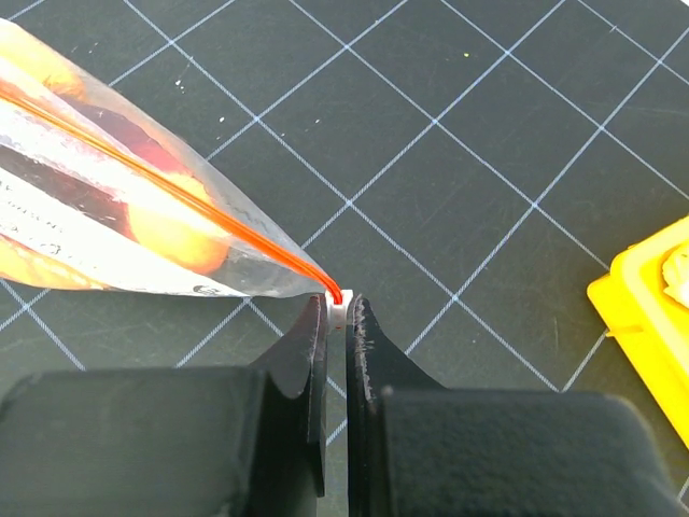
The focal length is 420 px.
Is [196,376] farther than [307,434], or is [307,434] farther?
[307,434]

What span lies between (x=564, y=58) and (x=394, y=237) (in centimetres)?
24.8

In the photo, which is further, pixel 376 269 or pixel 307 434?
pixel 376 269

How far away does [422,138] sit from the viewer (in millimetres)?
353

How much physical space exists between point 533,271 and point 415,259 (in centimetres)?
9.5

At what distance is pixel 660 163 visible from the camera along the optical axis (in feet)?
1.213

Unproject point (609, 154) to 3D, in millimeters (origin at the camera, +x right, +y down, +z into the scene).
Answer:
(232, -91, 367)

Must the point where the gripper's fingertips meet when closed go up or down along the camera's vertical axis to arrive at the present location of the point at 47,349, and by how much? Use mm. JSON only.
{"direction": "down", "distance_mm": 44}

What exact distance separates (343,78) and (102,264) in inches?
10.83

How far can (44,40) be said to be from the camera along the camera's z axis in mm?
343

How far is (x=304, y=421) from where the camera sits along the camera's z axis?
0.235 feet

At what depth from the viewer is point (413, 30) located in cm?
38.3

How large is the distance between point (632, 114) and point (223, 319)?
0.399 metres

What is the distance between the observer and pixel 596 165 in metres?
0.362

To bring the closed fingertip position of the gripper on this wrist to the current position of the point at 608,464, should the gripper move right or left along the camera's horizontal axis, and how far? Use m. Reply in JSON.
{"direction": "right", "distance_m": 0.021}

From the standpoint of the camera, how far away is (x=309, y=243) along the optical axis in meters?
0.318

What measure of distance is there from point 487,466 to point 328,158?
32.5cm

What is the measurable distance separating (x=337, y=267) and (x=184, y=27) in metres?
0.249

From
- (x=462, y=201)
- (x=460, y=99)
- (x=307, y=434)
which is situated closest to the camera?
(x=307, y=434)

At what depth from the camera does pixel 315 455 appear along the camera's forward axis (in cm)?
9.3

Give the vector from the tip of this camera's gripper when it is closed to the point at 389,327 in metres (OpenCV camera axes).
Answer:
(0.034, 0.033, 0.158)

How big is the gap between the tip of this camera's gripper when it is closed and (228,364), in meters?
0.169

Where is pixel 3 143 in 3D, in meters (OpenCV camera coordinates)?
(-0.103, -0.034, 0.125)

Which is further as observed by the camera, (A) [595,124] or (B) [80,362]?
(A) [595,124]

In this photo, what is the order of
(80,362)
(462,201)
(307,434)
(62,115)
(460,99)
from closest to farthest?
1. (307,434)
2. (62,115)
3. (80,362)
4. (462,201)
5. (460,99)

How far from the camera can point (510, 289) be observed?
32.4 cm

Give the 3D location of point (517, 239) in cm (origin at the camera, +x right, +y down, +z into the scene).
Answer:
(13.7, -1.5, 33.6)
